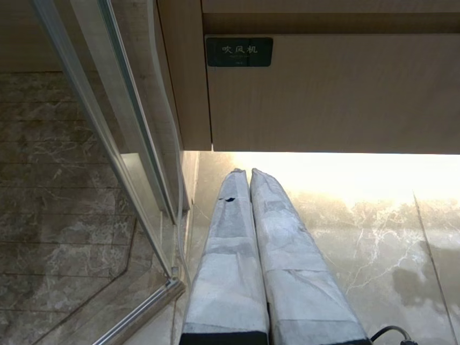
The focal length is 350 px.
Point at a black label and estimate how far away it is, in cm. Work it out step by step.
Pixel: (239, 51)
Edges: (206, 52), (272, 52)
Size in pixels = 272 - 206 = 66 px
Physical size: about 9.5 cm
Distance = focal length * physical size / size in pixels = 350 * 9.5 / 66 = 50.4 cm
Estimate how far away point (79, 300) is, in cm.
71.4
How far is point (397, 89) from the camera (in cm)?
55.6
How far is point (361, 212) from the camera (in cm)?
83.0
